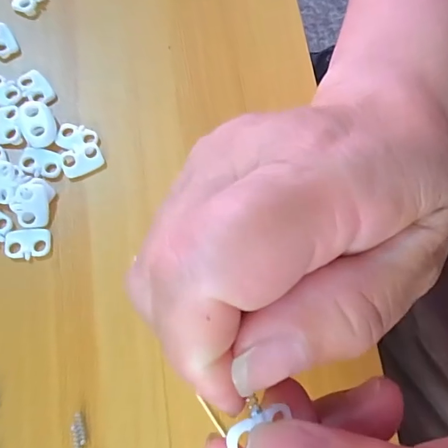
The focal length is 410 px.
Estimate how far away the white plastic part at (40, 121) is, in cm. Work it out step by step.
Edges: (37, 101), (37, 148)
Real size ≈ 2.1 cm
Size in pixels = 148 - 101 = 47 px
Depth = focal length * real size / size in pixels = 410 * 2.1 / 47 = 18.3 cm
